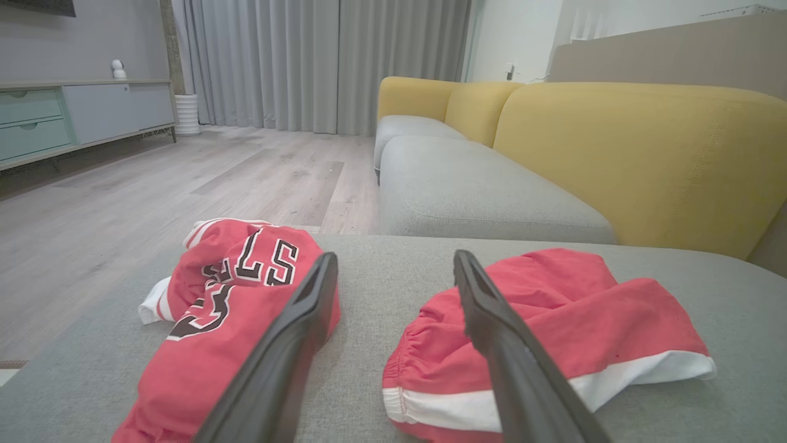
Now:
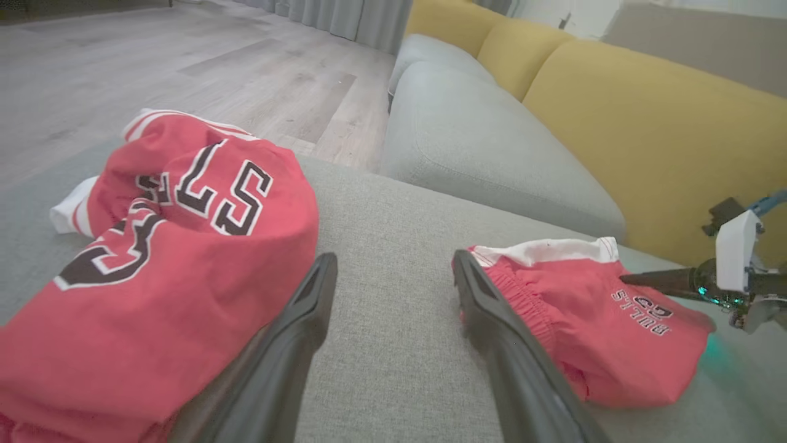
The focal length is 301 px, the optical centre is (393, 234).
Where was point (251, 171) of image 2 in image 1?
[282, 245]
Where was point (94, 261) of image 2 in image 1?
[191, 323]
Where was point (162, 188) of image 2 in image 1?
[224, 270]
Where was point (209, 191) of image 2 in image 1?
[258, 263]
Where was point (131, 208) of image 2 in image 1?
[207, 286]
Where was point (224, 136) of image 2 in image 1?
[258, 227]
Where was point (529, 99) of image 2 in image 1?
[498, 144]
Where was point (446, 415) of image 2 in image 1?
hidden
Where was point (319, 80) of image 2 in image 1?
[312, 173]
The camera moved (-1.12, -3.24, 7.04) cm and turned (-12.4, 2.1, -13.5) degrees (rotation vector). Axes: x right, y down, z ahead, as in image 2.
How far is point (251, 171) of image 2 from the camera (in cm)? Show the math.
In image 1: (282, 245)
Lens distortion: small
Without the rotation = (282, 245) rotated by (12.4, -2.1, 13.5) degrees = (275, 151)
Parallax in x = 275 - 251 = 24 px
Pixels from centre = 275 - 393 = -118 px
Depth = (focal length · move right - pixels from centre · move ahead) / parallax = (301 · (-1.12) - (-118) · 7.04) / 24 = (-337.12 - (-830.72)) / 24 = 493.6 / 24 = 20.6 cm
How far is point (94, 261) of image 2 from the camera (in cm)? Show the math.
In image 1: (191, 323)
Lens distortion: too large to triangulate
Depth ≈ 14.5 cm
